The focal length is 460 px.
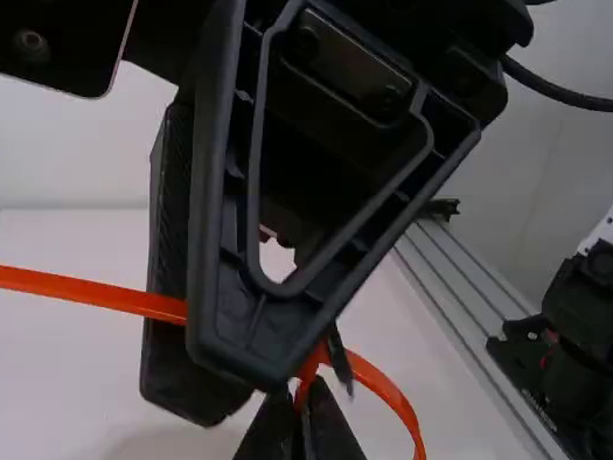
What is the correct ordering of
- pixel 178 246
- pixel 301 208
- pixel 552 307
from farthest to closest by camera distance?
pixel 552 307 > pixel 301 208 > pixel 178 246

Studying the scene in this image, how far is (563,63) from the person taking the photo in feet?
2.826

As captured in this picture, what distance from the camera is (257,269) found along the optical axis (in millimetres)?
70

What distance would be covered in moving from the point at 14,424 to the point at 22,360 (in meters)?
0.090

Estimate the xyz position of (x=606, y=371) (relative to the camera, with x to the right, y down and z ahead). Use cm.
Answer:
(25.7, 12.1, 39.0)

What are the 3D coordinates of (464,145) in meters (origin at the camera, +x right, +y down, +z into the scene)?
(0.037, -0.020, 0.107)

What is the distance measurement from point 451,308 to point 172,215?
1.870 ft

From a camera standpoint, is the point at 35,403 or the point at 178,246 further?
the point at 35,403

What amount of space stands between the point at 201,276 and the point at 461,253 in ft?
2.361

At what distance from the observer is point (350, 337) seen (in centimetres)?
57.4

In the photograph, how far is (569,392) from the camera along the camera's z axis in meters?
0.418

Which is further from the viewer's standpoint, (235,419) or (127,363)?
(127,363)

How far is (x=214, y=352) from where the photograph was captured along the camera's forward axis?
61mm

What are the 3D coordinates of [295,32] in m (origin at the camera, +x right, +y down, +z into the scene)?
(-0.002, -0.043, 0.100)

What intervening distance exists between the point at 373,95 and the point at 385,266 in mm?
655

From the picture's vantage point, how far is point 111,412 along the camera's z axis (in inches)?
17.23

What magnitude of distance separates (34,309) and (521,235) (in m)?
0.975

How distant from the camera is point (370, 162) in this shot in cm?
11.2

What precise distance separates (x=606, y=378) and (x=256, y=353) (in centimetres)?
43.9

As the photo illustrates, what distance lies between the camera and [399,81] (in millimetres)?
106

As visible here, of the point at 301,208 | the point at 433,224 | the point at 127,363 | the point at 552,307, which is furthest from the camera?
the point at 433,224

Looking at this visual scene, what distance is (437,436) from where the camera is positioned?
0.450 metres

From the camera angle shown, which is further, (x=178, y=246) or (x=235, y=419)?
(x=235, y=419)
